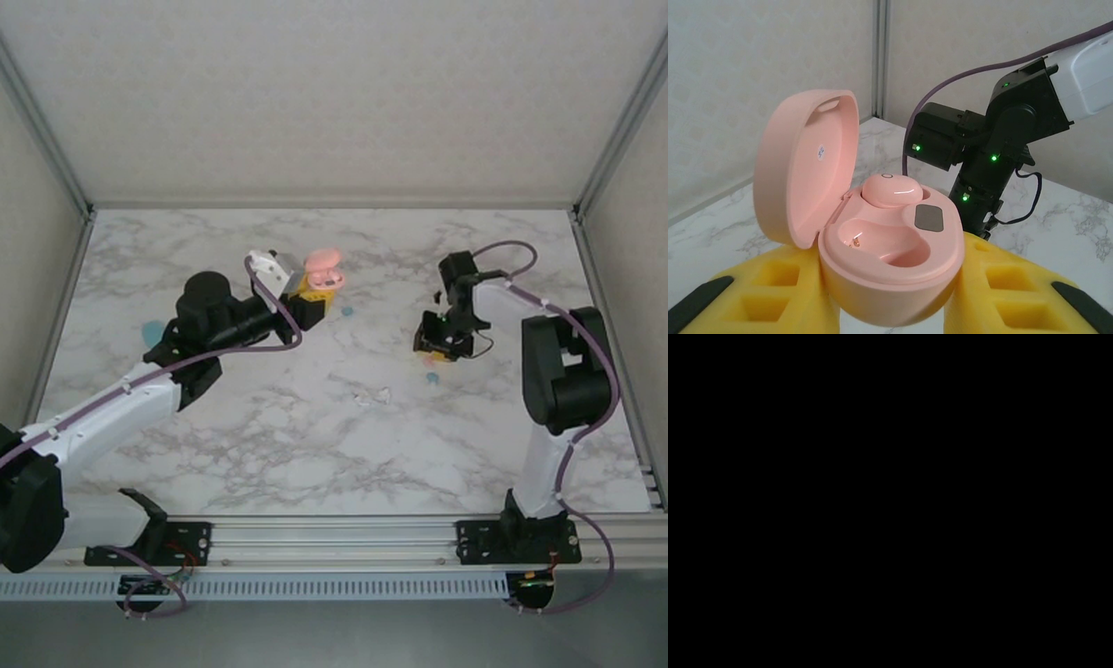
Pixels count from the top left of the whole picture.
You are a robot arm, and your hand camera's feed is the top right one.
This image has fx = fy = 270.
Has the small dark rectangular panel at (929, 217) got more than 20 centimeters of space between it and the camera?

no

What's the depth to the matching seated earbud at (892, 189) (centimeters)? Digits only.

9.9

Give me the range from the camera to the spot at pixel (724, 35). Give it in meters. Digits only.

0.437

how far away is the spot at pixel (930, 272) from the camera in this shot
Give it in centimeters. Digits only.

6.8

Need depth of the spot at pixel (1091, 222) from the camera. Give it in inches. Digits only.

20.0

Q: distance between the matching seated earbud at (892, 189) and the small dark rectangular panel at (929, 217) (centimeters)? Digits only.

1.8

